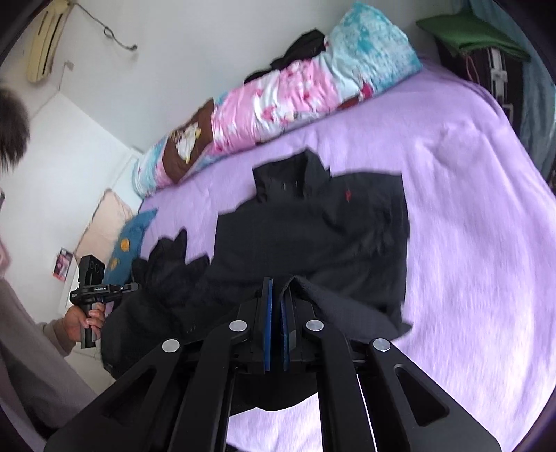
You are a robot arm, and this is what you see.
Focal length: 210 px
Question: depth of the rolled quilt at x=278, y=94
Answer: 66.9 centimeters.

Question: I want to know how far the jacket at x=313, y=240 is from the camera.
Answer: 44.1 centimeters.

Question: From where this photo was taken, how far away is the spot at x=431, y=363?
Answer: 20.6 centimeters.

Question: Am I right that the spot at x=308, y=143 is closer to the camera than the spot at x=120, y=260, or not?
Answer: Yes.

